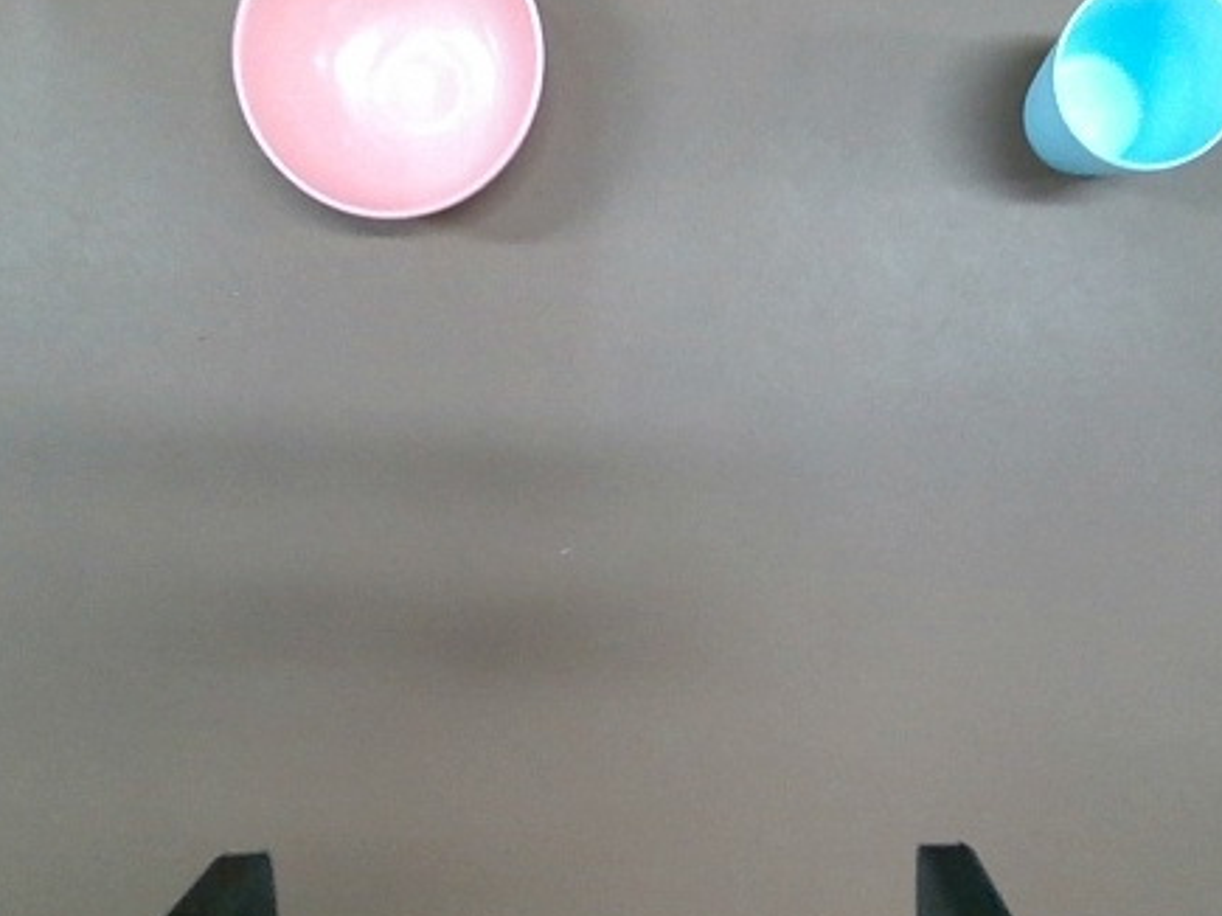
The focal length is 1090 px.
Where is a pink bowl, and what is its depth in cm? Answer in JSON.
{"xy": [389, 23], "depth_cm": 49.5}
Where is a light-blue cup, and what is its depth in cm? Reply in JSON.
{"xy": [1144, 82], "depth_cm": 48.2}
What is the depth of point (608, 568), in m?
0.531
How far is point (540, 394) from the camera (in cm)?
52.2
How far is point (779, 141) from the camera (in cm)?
50.5
